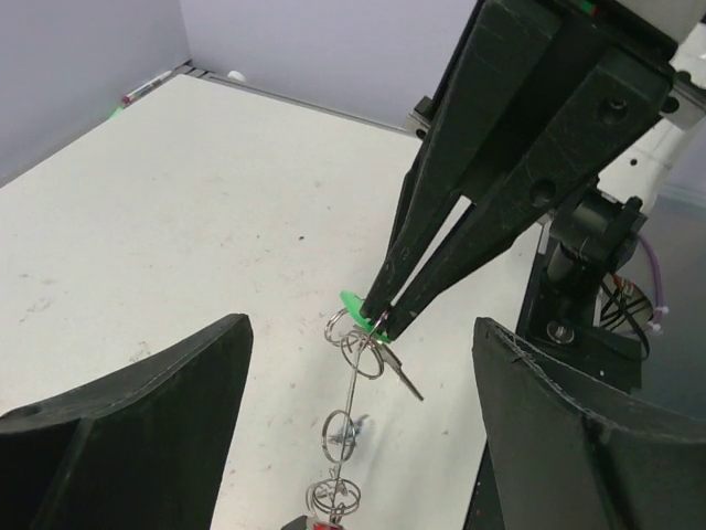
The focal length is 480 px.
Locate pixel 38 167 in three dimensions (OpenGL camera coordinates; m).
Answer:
(-0.456, 0.141, -0.711)

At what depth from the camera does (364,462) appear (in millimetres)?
430

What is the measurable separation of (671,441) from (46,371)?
0.560 meters

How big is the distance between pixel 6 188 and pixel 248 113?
371mm

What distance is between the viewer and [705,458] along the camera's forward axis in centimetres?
4.2

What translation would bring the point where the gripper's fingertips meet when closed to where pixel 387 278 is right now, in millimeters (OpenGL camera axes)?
(11, 13, -33)

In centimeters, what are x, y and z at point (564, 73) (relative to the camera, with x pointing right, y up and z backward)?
(6.6, 5.9, -14.5)

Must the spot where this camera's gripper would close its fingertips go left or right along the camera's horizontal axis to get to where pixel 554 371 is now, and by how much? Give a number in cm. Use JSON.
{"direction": "right", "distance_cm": 3.9}

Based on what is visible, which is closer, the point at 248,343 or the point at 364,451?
the point at 248,343

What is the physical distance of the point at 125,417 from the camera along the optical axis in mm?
79

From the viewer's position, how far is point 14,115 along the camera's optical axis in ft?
2.324

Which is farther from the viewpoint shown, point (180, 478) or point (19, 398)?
point (19, 398)

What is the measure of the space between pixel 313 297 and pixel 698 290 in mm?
484

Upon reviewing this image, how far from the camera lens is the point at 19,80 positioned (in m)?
0.695

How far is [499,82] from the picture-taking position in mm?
145

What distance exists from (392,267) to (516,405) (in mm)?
87

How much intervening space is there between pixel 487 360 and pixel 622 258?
1.351 ft

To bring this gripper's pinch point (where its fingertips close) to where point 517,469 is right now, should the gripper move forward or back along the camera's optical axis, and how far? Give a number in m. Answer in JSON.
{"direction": "back", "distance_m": 0.049}

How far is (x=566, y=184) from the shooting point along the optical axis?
152 mm

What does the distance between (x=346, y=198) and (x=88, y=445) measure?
624 mm

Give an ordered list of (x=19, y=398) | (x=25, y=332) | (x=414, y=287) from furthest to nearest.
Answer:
(x=25, y=332), (x=19, y=398), (x=414, y=287)

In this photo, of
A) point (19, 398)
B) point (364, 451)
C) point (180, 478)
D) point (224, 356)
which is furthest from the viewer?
point (19, 398)

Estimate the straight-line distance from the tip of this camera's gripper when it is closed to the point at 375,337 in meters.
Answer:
0.045

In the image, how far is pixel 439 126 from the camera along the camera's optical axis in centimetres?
16.0

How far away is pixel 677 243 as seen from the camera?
2.089ft

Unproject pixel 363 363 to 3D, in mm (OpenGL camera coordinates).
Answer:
(12, -104, -500)
